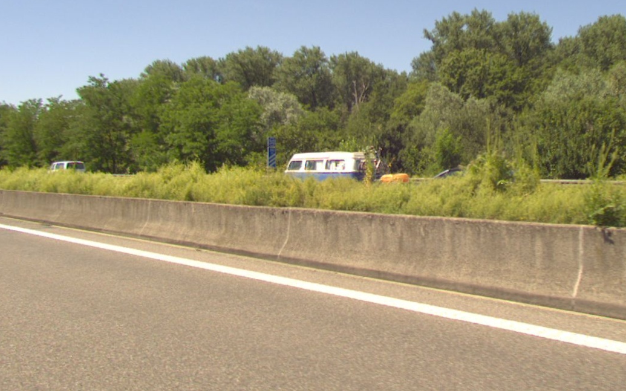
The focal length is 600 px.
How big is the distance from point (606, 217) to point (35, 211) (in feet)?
54.8

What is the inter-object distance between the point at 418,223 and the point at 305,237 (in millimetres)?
2351

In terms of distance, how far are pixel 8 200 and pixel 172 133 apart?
39648mm

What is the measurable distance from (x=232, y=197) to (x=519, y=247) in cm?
676

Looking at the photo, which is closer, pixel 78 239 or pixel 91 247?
pixel 91 247

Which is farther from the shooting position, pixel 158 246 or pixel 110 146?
pixel 110 146

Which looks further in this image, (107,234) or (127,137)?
(127,137)

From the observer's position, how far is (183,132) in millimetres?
59859

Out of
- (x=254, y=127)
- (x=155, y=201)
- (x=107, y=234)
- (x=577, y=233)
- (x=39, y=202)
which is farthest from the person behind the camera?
(x=254, y=127)

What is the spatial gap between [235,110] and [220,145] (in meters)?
3.46

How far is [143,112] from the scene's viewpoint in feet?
233

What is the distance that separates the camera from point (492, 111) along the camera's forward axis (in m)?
57.7

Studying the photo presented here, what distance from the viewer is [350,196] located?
1138 centimetres

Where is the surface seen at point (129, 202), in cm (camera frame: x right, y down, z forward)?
(-415, 12, 1446)

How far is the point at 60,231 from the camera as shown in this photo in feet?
50.2

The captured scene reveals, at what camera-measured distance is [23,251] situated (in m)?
11.8

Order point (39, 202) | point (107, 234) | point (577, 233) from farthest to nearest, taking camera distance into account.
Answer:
point (39, 202) > point (107, 234) > point (577, 233)

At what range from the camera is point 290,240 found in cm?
1009

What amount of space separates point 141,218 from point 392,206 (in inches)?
274

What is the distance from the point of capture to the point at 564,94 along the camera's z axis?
59.1m

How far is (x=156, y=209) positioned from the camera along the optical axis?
529 inches

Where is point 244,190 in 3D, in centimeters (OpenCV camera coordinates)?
(-125, -10, 1148)

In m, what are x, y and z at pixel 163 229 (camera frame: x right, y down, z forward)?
(-3.06, 0.68, 13.04)
